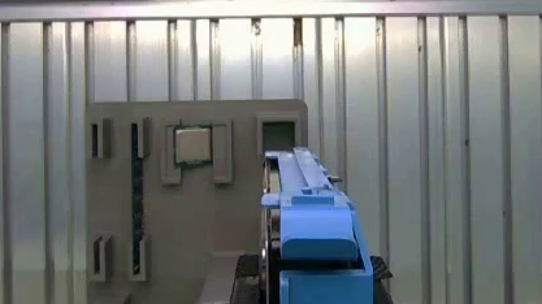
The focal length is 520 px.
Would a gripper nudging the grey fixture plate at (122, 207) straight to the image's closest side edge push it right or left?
Left.
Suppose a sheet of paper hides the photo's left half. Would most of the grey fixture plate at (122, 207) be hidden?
Yes.
